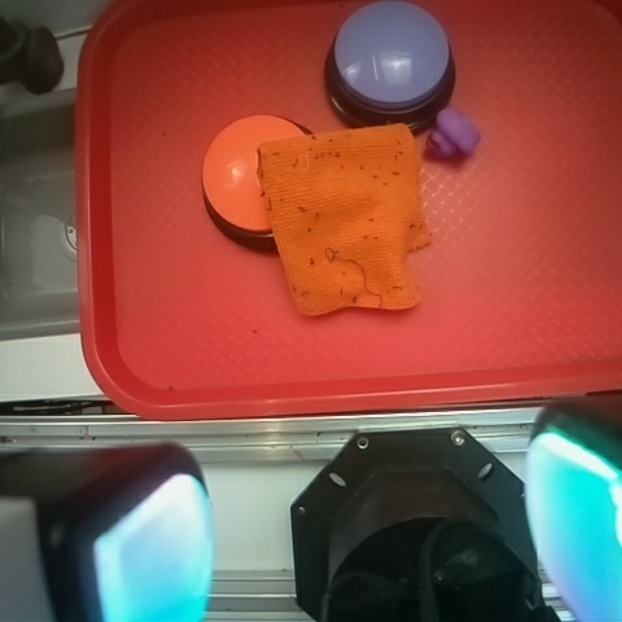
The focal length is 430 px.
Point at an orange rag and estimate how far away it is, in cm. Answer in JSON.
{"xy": [347, 219], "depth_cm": 24.3}
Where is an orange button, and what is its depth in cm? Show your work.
Pixel: (236, 167)
Edge pixels: (228, 237), (266, 115)
Size in pixels = sqrt((266 - 228)^2 + (237 - 115)^2) = 128 px
Physical size: about 7.8 cm
Depth = focal length * physical size / size in pixels = 430 * 7.8 / 128 = 26.2 cm
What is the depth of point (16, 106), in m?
0.286
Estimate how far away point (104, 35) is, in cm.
28.0
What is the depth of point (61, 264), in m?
0.282
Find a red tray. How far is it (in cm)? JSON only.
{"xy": [563, 297], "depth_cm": 28.8}
